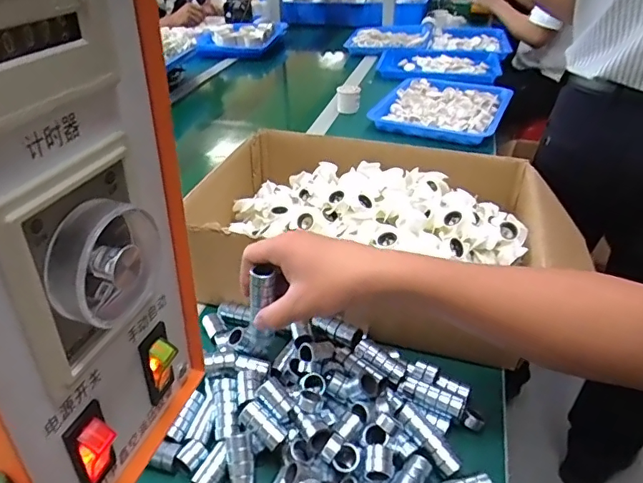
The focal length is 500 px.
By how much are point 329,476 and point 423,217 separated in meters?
0.318

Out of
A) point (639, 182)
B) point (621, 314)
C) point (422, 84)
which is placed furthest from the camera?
point (422, 84)

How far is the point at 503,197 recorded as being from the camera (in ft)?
2.479

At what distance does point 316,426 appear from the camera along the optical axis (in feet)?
1.392

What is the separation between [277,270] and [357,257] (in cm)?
6.9

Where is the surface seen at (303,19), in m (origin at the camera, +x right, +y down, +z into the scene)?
(-0.074, -0.908, 2.031)

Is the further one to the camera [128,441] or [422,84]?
[422,84]

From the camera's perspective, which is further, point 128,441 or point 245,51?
point 245,51

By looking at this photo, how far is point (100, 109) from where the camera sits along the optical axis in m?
0.127

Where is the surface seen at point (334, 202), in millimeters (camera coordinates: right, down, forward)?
(16, -50, 652)

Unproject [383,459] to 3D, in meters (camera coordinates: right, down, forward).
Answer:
(0.049, 0.172, 0.403)

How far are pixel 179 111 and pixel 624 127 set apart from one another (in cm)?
126.5

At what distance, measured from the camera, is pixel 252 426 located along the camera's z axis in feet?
1.412

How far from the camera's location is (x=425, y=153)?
0.733m

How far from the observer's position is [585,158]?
89.3cm

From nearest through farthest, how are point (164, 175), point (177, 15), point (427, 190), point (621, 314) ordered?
point (164, 175) < point (621, 314) < point (427, 190) < point (177, 15)

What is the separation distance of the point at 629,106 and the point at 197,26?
5.079 ft

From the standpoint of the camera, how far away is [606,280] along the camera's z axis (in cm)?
38.7

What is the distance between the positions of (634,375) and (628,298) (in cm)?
5.9

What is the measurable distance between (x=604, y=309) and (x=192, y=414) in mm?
357

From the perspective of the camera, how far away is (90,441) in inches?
5.70

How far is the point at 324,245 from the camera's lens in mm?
414

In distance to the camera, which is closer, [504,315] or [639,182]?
[504,315]
